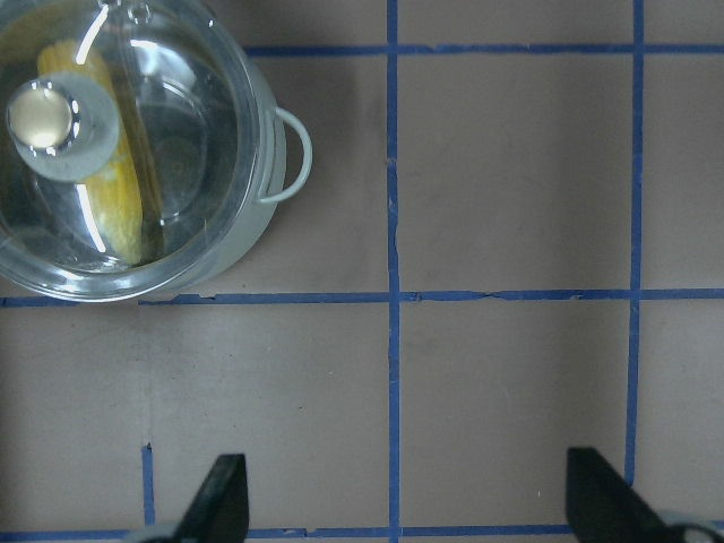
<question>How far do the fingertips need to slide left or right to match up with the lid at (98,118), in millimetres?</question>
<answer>Left by 181 mm.</answer>
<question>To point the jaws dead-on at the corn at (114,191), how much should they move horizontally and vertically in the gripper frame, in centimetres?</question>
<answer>Left by 20.1 cm and up by 9.1 cm.</answer>
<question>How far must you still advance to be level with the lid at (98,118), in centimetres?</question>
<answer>18.9 cm.</answer>
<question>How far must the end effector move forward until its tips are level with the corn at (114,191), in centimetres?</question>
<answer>24.8 cm.</answer>
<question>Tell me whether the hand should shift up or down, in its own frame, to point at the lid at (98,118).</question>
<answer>Up.</answer>
